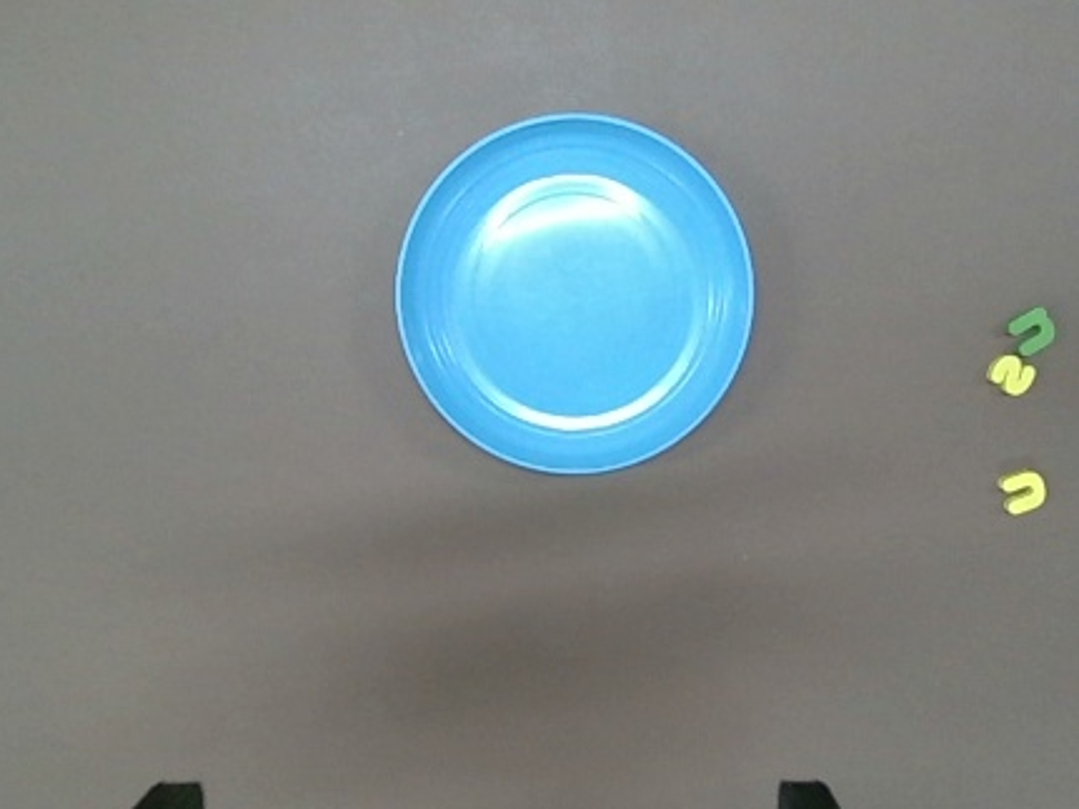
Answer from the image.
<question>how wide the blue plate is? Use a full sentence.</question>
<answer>The estimated width of the blue plate is 0.199 m.</answer>
